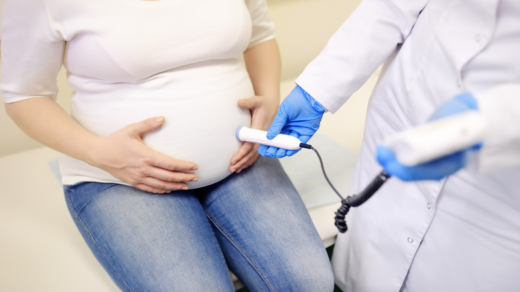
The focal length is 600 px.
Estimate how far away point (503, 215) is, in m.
1.046
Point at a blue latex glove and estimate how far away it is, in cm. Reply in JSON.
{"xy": [439, 163], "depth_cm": 79.8}
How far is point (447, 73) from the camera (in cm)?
108.8
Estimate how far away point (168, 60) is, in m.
1.185
